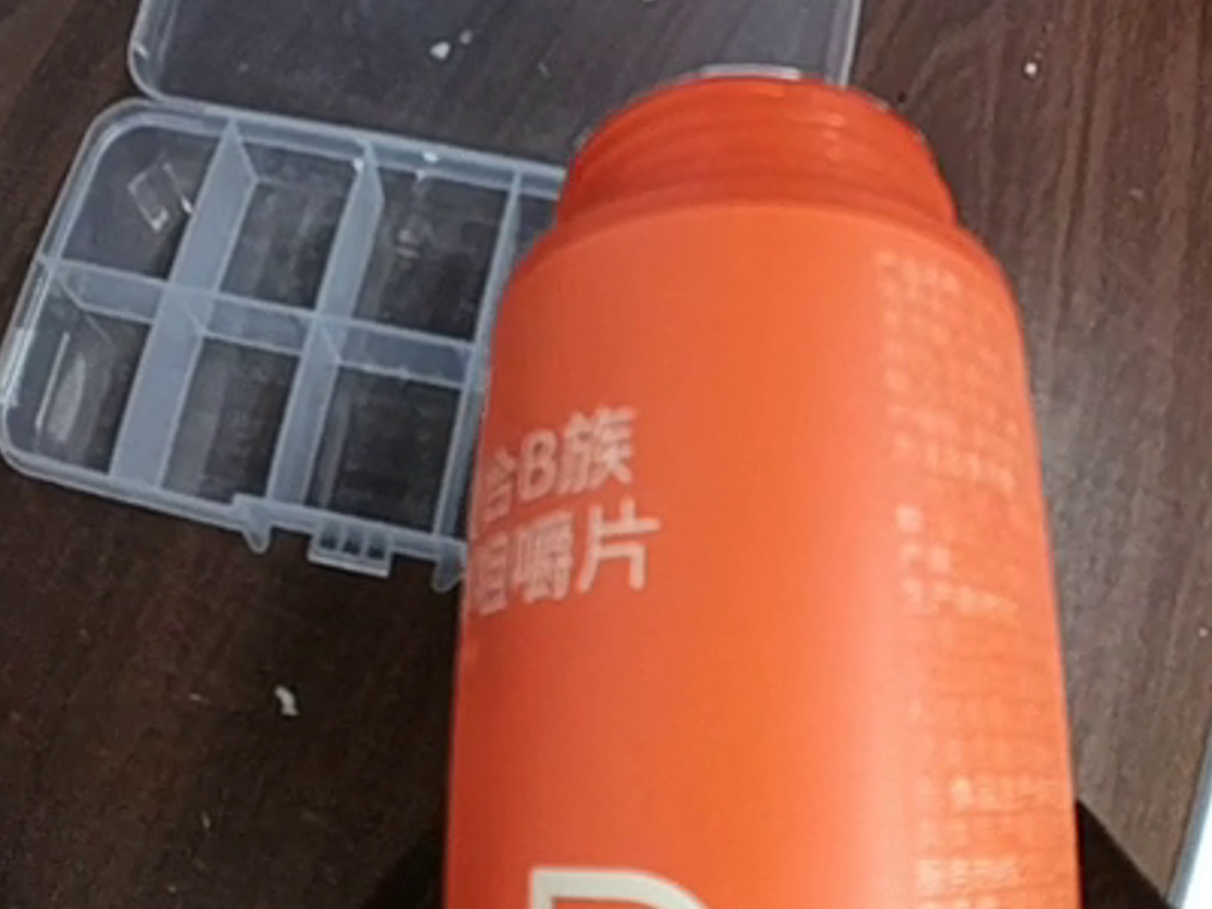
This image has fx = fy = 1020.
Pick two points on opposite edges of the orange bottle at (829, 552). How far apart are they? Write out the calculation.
True size ≈ 4.4 cm
Endpoints: (471, 552), (1046, 552)
Size in pixels = 1046 − 471 = 575 px
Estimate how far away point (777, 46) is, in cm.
20.4
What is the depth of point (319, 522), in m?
0.135
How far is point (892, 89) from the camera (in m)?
0.207
